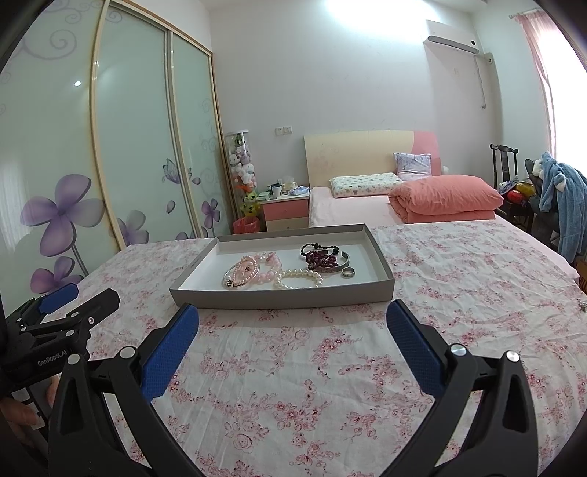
(1) Give the 3D distance separating the spot at (325, 163) and the spot at (409, 252). Roughly is fine.
Solution: 200 cm
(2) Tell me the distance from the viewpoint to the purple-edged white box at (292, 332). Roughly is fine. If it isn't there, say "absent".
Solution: absent
(3) Point to the shallow grey tray, then give the depth in centimetres. If it isn't there, say "absent".
Solution: (279, 298), 28 cm
(4) What's the length of the vector from the spot at (440, 342) to the spot at (468, 166)? Roughly is fine.
Solution: 301 cm
